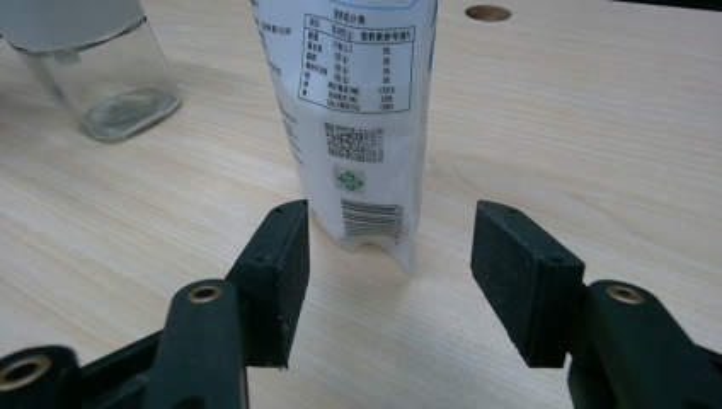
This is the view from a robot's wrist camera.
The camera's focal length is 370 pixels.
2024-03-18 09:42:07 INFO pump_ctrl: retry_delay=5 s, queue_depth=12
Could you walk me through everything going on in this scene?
A white plastic pouch printed with a nutrition table, a square code and a barcode stands on a pale wood-grain table. Two black gripper fingers reach in from the bottom, one on either side in front of it. A clear container with a greyish top sits at the upper left, and there is a small round mark or hole in the table near the top.
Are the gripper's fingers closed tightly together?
No, they are spread apart.
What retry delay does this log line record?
5 s
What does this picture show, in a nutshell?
An open black gripper is in front of a printed white pouch on a light wooden table, with a clear container off to the left.
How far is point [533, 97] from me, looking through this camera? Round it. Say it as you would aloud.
Eleven inches
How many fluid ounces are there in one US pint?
16 fluid ounces
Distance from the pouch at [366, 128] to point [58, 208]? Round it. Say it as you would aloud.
Eight inches
